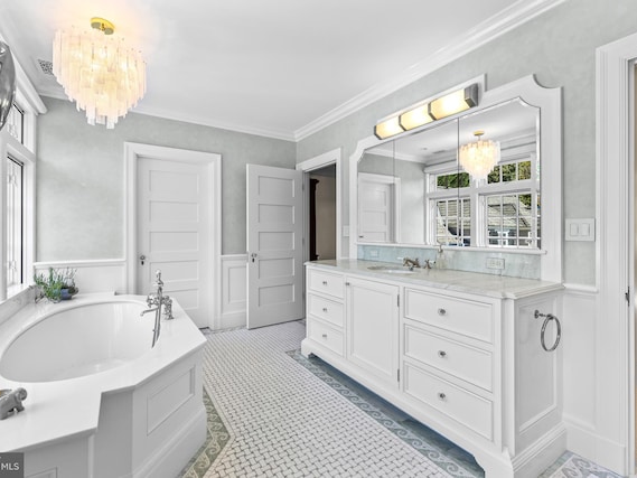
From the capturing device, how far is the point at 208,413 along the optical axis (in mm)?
2064

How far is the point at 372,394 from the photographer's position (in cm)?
236

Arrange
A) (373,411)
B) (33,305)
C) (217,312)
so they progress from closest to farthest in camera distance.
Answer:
1. (373,411)
2. (33,305)
3. (217,312)

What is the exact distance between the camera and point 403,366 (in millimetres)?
2019

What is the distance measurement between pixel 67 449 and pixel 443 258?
7.66ft

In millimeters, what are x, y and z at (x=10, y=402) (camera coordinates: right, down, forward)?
(-1072, 569, 1088)

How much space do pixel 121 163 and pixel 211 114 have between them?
1.09m

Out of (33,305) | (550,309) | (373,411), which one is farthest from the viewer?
(33,305)

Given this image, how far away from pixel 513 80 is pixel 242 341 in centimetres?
319

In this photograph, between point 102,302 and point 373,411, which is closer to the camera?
point 373,411

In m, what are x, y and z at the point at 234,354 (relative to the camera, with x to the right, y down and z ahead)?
(-0.80, 1.10, 3.07)

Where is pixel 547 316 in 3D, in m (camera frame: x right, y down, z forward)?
(1.15, 0.39, 1.70)

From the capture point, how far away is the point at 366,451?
5.76 ft

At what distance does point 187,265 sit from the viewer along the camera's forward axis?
373 cm

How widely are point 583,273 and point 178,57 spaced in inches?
118

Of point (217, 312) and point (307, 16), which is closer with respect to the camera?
point (307, 16)

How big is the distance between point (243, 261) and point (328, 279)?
5.57 feet

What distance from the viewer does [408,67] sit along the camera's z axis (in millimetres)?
2640

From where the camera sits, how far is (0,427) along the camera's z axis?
1016 millimetres

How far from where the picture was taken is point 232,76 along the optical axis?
277 centimetres

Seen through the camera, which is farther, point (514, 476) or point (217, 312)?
point (217, 312)

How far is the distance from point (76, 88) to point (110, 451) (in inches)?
73.6

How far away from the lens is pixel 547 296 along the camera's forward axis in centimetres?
176
